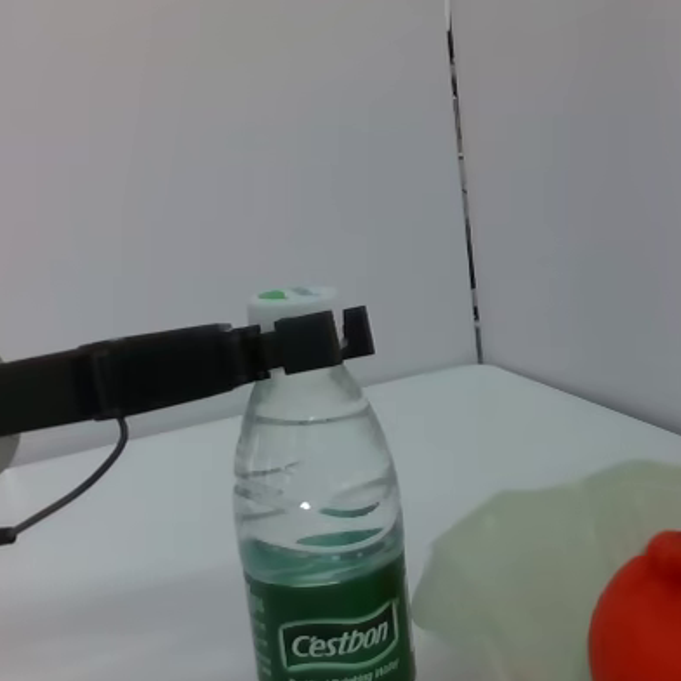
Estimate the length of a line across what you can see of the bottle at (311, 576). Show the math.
Real size ≈ 5.7 cm
Opposite edges: (247, 584), (404, 565)
Size in pixels = √((404 - 247)² + (584 - 565)²) = 158 px
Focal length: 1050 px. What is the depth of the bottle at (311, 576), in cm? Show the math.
Depth = focal length × real size / size in pixels = 1050 × 5.7 / 158 = 37.9 cm
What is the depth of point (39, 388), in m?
0.342
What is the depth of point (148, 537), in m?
0.636
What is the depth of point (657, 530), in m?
0.503
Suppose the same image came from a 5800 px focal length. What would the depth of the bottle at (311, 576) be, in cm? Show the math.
Depth = focal length × real size / size in pixels = 5800 × 5.7 / 158 = 209.2 cm
